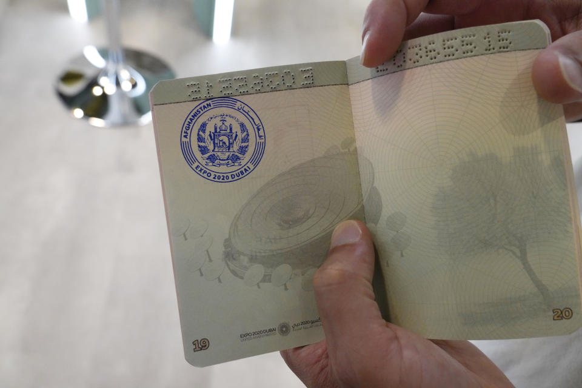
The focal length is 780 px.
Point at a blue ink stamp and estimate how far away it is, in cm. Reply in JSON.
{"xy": [222, 139], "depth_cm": 34.5}
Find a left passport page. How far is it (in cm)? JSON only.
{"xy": [254, 202], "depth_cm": 34.6}
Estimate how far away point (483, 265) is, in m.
0.332
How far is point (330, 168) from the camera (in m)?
0.349
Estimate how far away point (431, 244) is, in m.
0.335
